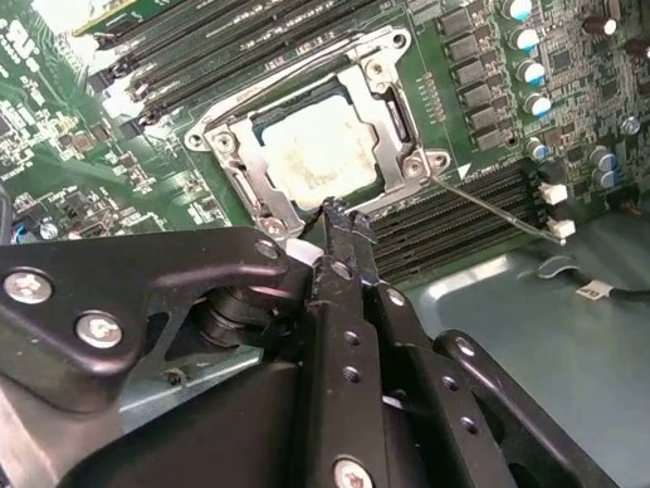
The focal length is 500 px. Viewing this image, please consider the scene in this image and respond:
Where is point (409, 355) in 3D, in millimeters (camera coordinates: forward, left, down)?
(99, -17, 22)

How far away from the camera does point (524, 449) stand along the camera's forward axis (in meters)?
0.099

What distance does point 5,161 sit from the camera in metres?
0.216

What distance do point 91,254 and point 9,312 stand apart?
2.0 cm

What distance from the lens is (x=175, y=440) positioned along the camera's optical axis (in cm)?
6.1

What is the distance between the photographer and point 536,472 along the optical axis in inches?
3.79

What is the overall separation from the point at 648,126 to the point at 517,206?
6.4cm

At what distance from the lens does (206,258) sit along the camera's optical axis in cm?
9.7

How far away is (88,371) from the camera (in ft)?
0.204

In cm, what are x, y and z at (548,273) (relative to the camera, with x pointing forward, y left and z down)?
(23.7, -10.4, 1.4)

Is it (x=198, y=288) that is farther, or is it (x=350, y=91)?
(x=350, y=91)

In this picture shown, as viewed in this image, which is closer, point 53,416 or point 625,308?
point 53,416

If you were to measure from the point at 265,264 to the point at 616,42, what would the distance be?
18.6 centimetres

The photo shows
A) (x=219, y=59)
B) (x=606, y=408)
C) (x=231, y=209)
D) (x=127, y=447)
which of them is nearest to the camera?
(x=127, y=447)

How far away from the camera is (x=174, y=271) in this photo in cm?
8.8

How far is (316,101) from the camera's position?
206mm

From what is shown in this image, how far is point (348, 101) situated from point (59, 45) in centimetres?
11.7

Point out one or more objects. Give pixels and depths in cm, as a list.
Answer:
- thin locking lever (512,219): 24.4 cm
- cpu cover (258,179): 22.1 cm
